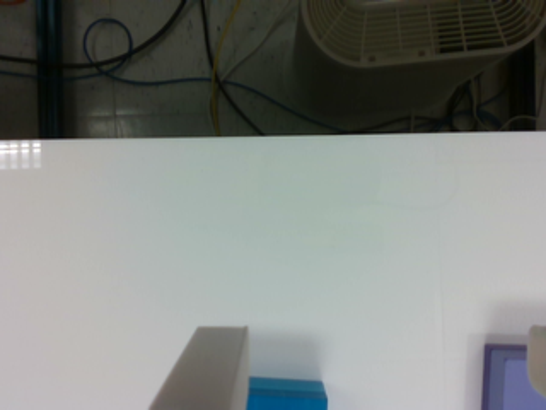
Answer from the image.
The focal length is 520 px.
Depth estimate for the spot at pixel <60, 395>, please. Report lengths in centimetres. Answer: 33.1 cm
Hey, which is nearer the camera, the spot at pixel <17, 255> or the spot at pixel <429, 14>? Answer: the spot at pixel <17, 255>
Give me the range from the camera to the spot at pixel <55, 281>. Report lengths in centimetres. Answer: 33.1 cm
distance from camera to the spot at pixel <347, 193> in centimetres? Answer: 33.0 cm
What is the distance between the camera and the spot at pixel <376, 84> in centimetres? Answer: 93.8 cm
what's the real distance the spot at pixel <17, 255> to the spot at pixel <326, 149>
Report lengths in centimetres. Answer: 20.5 cm
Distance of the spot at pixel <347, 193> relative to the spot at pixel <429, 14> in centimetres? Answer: 64.5 cm
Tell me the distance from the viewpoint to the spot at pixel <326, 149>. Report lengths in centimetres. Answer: 33.0 cm
